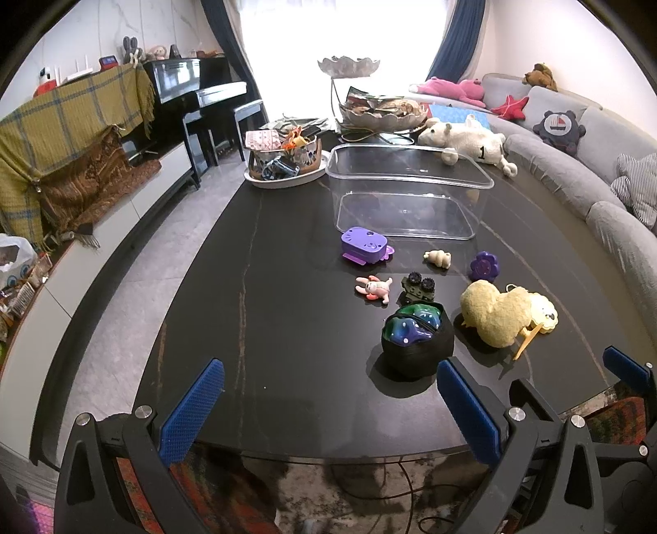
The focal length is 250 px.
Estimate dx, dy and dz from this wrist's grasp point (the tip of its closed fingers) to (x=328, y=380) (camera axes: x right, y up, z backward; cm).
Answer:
(0.0, -5.2, -8.8)

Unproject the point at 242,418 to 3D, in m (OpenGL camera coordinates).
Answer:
(-0.078, -0.120, -0.196)

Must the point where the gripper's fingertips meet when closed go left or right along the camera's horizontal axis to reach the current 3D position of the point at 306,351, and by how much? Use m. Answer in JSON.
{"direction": "left", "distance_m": 0.022}

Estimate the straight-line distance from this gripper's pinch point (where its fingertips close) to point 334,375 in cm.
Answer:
10.3

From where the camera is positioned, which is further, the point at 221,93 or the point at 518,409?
the point at 221,93

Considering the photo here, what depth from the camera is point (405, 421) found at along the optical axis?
0.608ft

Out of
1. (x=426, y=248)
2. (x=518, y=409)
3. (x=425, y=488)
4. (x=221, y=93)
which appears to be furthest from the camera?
(x=221, y=93)

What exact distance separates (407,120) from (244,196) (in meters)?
0.494

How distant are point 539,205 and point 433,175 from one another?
304mm

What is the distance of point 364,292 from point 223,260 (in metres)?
0.210

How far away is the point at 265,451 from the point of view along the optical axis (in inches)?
6.93

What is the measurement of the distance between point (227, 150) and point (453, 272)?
270.7cm

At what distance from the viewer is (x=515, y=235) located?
13.49 inches

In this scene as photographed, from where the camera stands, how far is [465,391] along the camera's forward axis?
0.078 metres

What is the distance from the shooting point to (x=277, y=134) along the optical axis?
0.505m

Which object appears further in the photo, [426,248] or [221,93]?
[221,93]

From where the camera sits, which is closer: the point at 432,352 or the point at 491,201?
the point at 432,352

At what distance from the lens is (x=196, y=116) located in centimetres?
153.3

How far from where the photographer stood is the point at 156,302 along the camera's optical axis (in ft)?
2.877

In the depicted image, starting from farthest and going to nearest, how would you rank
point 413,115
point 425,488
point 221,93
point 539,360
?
1. point 221,93
2. point 413,115
3. point 425,488
4. point 539,360

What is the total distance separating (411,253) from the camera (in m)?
0.324

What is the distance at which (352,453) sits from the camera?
0.564ft

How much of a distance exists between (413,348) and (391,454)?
0.298ft

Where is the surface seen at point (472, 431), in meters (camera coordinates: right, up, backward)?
(0.051, -0.052, -0.069)

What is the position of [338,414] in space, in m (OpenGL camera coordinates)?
(0.008, -0.110, -0.196)

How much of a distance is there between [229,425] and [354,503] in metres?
0.435

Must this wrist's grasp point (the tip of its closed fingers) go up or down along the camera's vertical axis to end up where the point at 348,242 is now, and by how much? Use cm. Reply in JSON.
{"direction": "up", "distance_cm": 8.8}
